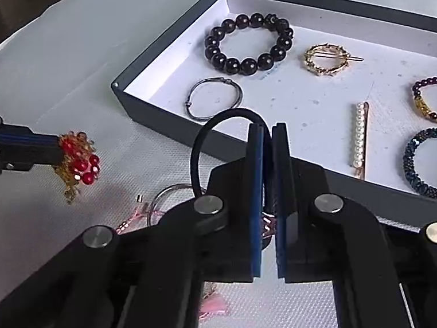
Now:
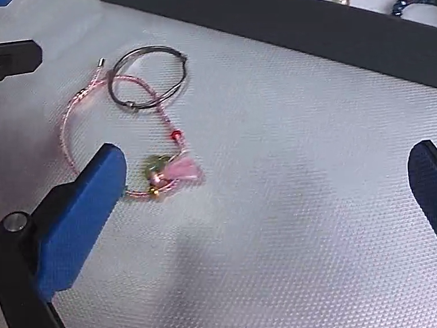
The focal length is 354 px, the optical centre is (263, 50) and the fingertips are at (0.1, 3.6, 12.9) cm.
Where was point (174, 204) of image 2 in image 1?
out of view
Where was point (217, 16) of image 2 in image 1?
[243, 162]
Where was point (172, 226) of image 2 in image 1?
out of view
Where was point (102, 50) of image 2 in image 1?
[138, 180]
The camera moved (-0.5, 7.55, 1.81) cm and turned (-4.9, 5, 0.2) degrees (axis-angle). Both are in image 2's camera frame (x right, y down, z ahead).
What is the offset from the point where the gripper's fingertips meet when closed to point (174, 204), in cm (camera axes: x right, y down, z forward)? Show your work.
Match in image 1: out of view, so can't triangulate
Depth by eye: about 14.2 cm
Right of the camera: about -3.9 cm
Down from the camera: about 6.8 cm
Offset = (right, down, depth) - fingertips = (-3.9, 6.8, 14.2) - (0.1, 3.6, 12.9) = (-4.0, 3.2, 1.3) cm
If I closed now, would that point be between the fingertips? no
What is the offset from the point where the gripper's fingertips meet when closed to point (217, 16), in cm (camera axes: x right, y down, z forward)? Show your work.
Match in image 1: (243, 162)
Lens distortion: small
With the camera's turn undone = (243, 162) rotated by (4.9, -5, -0.2) degrees = (213, 130)
Disparity in y = 130 - 16 = 114 px
Pixels from centre = 130 - 50 = 80 px
Depth = (focal length * move down - pixels from centre * move ahead) / disparity = (354 * 7.55 - 80 * 1.81) / 114 = (2672.7 - 144.8) / 114 = 2527.9 / 114 = 22.2 cm
Right of the camera: about -3.0 cm
Down from the camera: about -2.2 cm
Offset = (right, down, depth) - fingertips = (-3.0, -2.2, 22.2) - (0.1, 3.6, 12.9) = (-3.1, -5.8, 9.3) cm
If I closed now, would that point be between the fingertips? no
